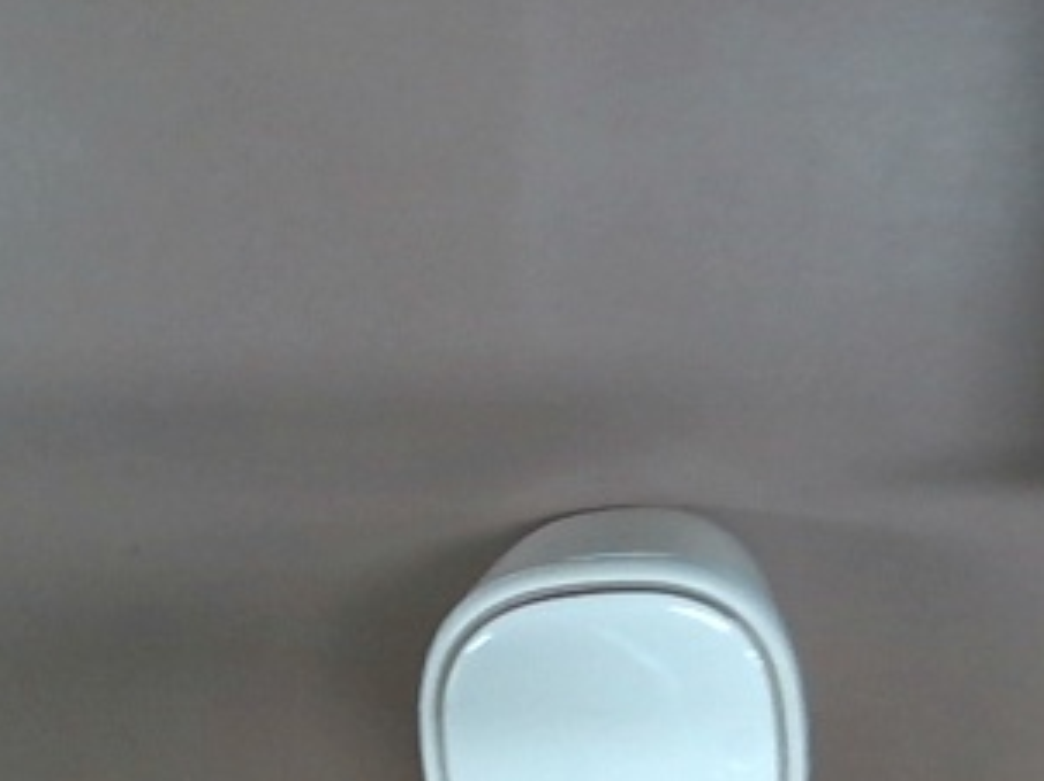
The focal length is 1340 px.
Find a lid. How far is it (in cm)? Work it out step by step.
Pixel: (606, 737)
Endpoints: (430, 756), (786, 756)
Size in the image = 786 - 430 = 356 px
Real size ≈ 12.3 cm
Depth = focal length * real size / size in the image = 1340 * 12.3 / 356 = 46.3 cm
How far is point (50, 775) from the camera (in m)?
0.61
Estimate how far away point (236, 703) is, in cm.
60.3
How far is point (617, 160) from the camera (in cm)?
55.9
